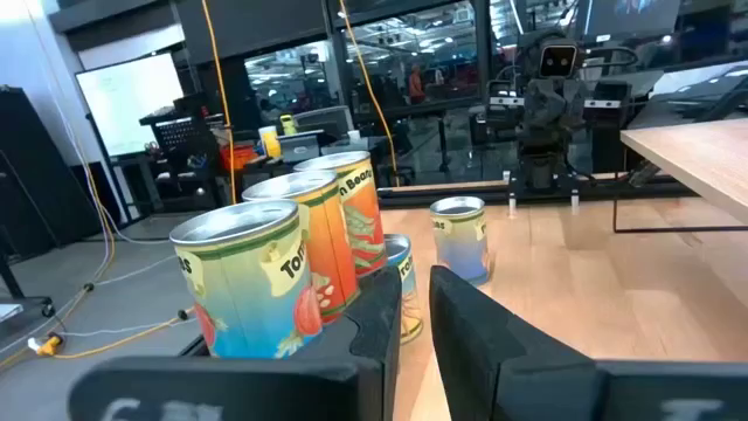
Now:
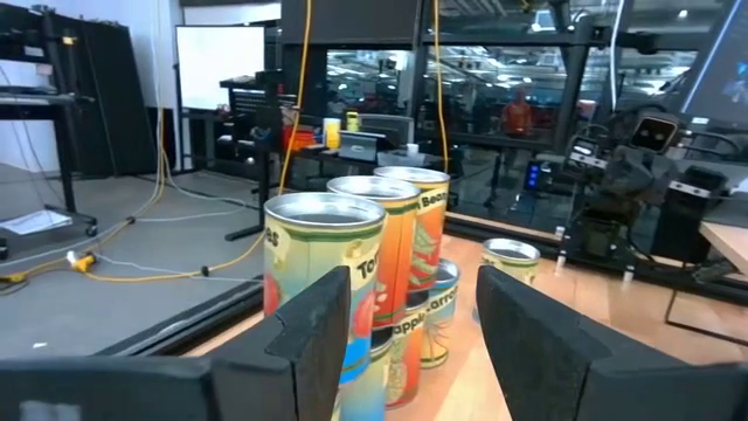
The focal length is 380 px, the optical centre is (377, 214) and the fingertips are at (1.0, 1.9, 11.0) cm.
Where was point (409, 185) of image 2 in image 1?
[327, 172]
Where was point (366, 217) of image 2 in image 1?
[278, 216]
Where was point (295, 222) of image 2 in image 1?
[200, 243]
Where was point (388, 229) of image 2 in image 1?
[312, 222]
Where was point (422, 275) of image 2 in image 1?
[370, 256]
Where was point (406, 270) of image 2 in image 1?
[347, 256]
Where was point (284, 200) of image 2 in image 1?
[194, 224]
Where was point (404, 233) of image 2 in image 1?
[333, 220]
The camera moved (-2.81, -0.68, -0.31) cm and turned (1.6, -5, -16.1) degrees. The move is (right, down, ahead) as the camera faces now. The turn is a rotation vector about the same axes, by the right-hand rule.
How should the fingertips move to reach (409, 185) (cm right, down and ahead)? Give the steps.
In image 1: (327, 172)
Lens distortion: small
Without the rotation = (327, 172) rotated by (-1.6, 5, 16.1) degrees = (372, 175)
Parallax in x = 372 - 409 = -37 px
Pixels from centre = 372 - 377 = -5 px
Depth = (focal length · move right - pixels from centre · move ahead) / parallax = (380 · (-2.81) - (-5) · (-0.31)) / (-37) = (-1067.8 - 1.55) / (-37) = -1069.35 / (-37) = 28.9 cm
Right of the camera = (x - centre x) · depth / focal length = (409 - 377) · 28.9 / 380 = 2.4 cm
Down from the camera = (y - centre y) · depth / focal length = (185 - 214) · 28.9 / 380 = -2.2 cm
Offset = (right, down, depth) - fingertips = (2.4, -2.2, 28.9) - (1.0, 1.9, 11.0) = (1.4, -4.1, 17.9) cm
Between the fingers? no
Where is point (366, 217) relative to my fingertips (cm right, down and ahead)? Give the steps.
In image 1: (278, 216)
Lens distortion: small
Without the rotation = (278, 216) rotated by (-1.6, 5, 16.1) degrees = (314, 204)
Parallax in x = 314 - 366 = -52 px
Pixels from centre = 314 - 377 = -63 px
Depth = (focal length · move right - pixels from centre · move ahead) / parallax = (380 · (-2.81) - (-63) · (-0.31)) / (-52) = (-1067.8 - 19.53) / (-52) = -1087.33 / (-52) = 20.9 cm
Right of the camera = (x - centre x) · depth / focal length = (366 - 377) · 20.9 / 380 = -0.6 cm
Down from the camera = (y - centre y) · depth / focal length = (217 - 214) · 20.9 / 380 = 0.2 cm
Offset = (right, down, depth) - fingertips = (-0.6, 0.2, 20.9) - (1.0, 1.9, 11.0) = (-1.6, -1.7, 9.9) cm
Between the fingers? no
